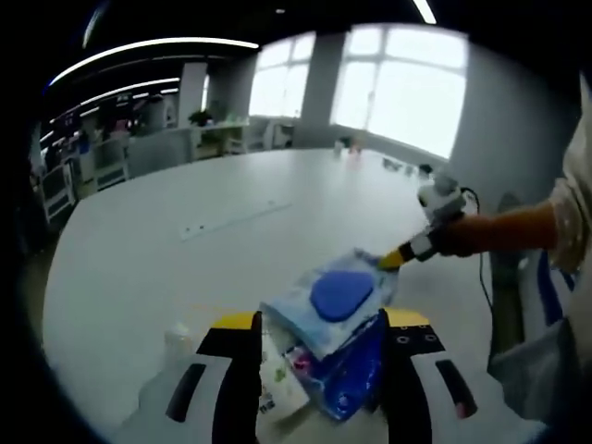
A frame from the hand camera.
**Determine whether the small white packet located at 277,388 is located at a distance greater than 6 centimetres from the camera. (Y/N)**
Y.

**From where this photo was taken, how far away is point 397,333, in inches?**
I'd estimate 3.2 inches.

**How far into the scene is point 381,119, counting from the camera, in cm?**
213.0 centimetres, roughly.

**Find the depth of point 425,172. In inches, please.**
The camera is 53.7 inches from point 425,172.

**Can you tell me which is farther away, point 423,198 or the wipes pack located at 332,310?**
That would be point 423,198.

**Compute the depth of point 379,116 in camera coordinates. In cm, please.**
Depth: 212.3 centimetres.

